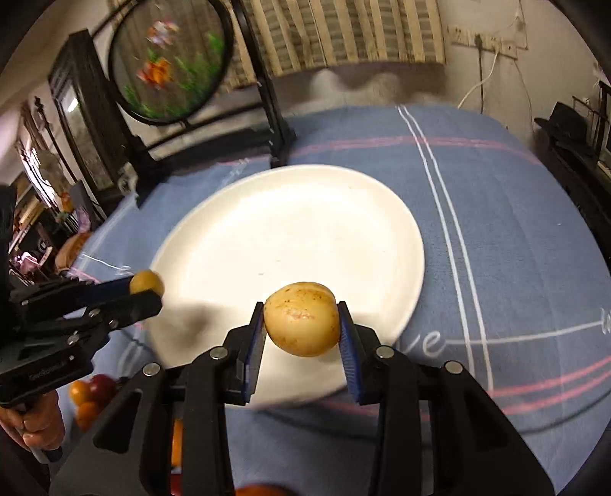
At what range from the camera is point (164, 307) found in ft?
0.633

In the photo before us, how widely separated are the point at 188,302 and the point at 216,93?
1.098 ft

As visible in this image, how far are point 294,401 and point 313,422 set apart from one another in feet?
0.106

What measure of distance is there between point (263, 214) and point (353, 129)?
23.8 cm

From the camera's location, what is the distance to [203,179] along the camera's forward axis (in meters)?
0.402

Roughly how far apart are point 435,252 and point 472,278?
0.134 feet

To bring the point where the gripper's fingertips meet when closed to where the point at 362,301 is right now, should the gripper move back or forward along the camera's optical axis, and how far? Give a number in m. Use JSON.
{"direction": "forward", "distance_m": 0.039}

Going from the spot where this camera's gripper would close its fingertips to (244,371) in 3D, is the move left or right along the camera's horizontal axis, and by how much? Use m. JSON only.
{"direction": "left", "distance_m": 0.020}

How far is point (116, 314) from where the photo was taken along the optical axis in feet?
0.320

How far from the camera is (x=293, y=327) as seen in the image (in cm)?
9.3

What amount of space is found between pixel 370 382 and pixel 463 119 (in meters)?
0.479

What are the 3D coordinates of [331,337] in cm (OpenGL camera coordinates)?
(1.3, -3.8, -9.6)

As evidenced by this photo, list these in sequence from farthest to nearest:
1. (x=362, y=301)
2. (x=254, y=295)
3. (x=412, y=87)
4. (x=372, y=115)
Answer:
(x=412, y=87) > (x=372, y=115) > (x=254, y=295) > (x=362, y=301)

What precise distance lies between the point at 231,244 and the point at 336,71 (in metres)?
0.895

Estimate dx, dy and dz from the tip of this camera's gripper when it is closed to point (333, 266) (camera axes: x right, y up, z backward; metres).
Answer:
(0.025, 0.022, -0.068)

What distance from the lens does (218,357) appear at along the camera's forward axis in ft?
0.236

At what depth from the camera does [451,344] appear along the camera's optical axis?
125 mm

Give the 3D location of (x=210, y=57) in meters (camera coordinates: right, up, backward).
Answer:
(-0.148, 0.309, -0.261)

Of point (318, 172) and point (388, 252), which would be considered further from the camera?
point (318, 172)

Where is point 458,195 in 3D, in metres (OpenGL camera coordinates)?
(0.167, 0.057, -0.206)

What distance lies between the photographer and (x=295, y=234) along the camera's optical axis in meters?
0.234

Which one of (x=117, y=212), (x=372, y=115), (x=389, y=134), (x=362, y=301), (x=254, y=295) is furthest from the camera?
(x=117, y=212)

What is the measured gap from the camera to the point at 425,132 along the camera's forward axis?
0.984 feet

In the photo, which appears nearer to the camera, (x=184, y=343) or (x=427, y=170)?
(x=184, y=343)

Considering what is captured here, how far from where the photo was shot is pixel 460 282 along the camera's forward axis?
151mm

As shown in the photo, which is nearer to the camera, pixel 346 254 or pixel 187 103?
pixel 346 254

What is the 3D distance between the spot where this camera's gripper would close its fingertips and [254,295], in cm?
8.1
